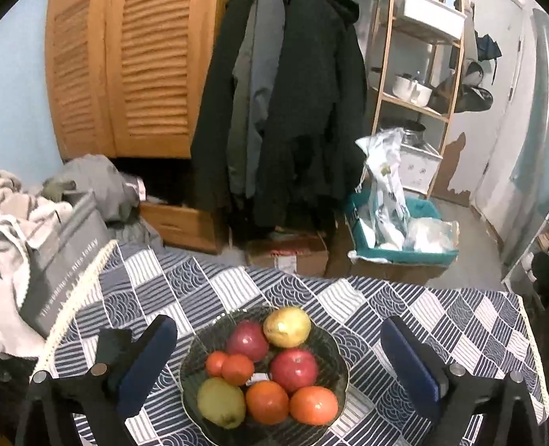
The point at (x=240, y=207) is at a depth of 29.1 inches.
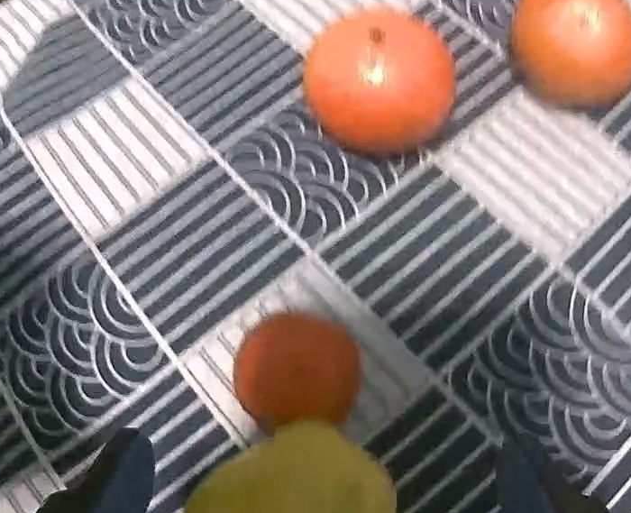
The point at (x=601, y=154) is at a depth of 9.4 inches.
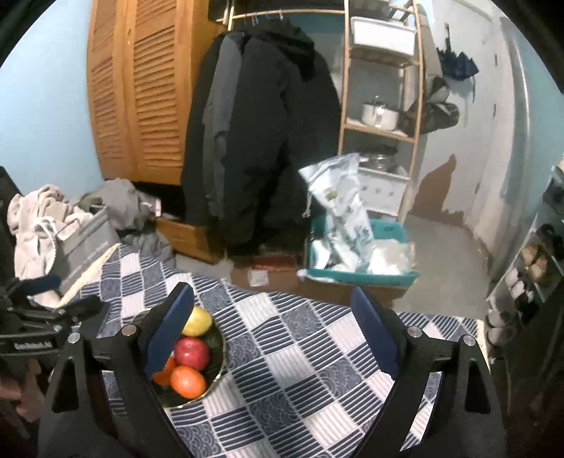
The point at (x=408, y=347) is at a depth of 2.5 inches.
